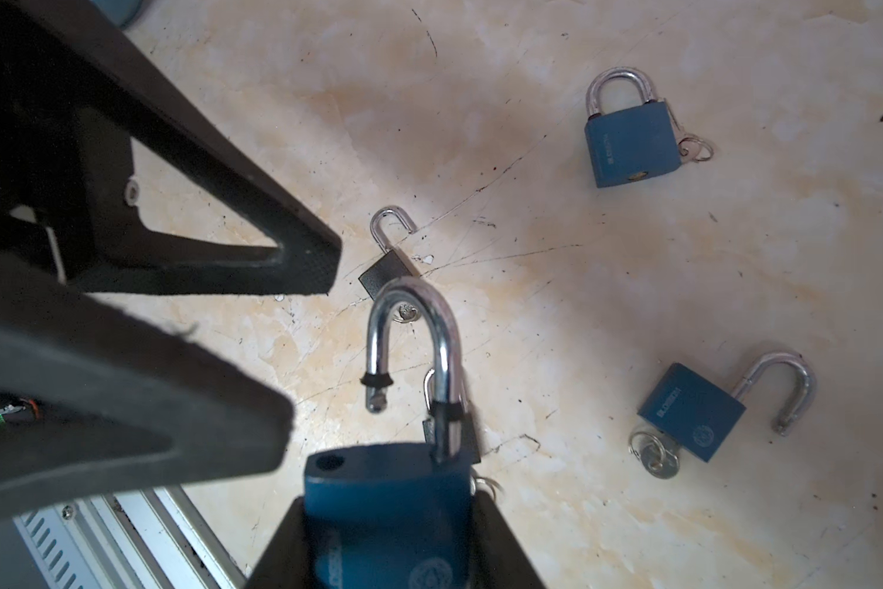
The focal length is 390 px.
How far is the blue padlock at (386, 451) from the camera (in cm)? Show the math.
Actual span ≈ 3.4 cm
Edges: (309, 456), (460, 447)
Span in the image = √((460 − 309)² + (456 − 447)²) = 151 px
Distance = focal length × actual span / span in the image = 390 × 3.4 / 151 = 8.8 cm
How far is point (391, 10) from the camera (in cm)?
31.4
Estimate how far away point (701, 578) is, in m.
0.21
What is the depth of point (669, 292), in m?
0.23
